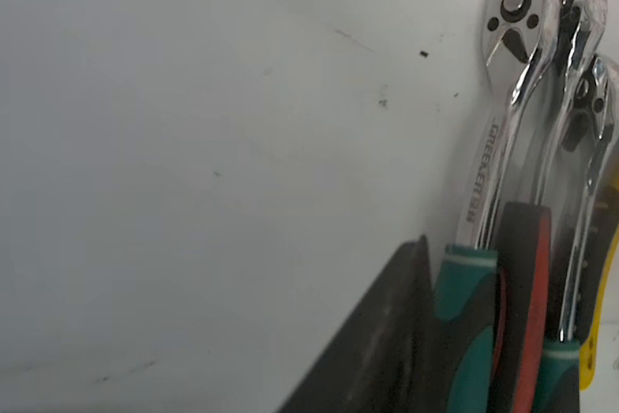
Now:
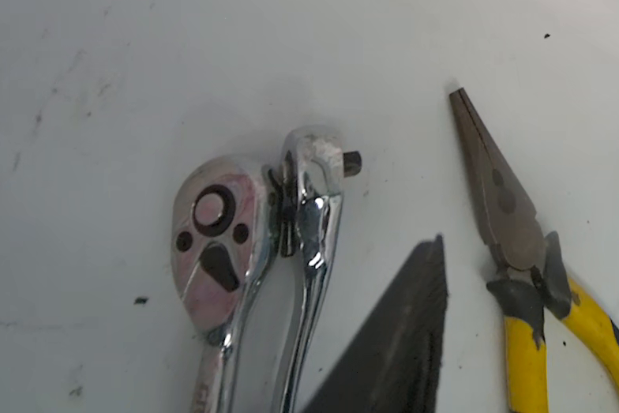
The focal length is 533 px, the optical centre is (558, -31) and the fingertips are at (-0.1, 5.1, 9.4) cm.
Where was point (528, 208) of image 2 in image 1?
out of view
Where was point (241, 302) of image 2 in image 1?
[530, 74]
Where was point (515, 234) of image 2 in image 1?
out of view
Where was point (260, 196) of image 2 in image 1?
[552, 3]
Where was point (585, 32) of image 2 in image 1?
out of view
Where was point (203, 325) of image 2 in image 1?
[501, 83]
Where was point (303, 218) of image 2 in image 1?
[574, 28]
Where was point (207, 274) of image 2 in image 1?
[506, 48]
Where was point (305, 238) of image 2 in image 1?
[573, 44]
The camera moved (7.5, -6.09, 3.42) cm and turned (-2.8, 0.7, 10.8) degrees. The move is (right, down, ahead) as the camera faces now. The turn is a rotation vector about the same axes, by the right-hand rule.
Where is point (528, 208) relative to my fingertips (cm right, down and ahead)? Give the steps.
In image 1: out of view, so can't triangulate
Depth: about 21.3 cm
Right of the camera: about -1.2 cm
Down from the camera: about 8.9 cm
Offset = (right, down, depth) - fingertips = (-1.2, 8.9, 21.3) - (-0.1, 5.1, 9.4) = (-1.1, 3.8, 11.9) cm
Between the fingers? no
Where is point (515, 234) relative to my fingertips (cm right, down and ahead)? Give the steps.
In image 1: out of view, so can't triangulate
Depth: about 20.5 cm
Right of the camera: about -1.7 cm
Down from the camera: about 9.5 cm
Offset = (right, down, depth) - fingertips = (-1.7, 9.5, 20.5) - (-0.1, 5.1, 9.4) = (-1.6, 4.4, 11.1) cm
Between the fingers? no
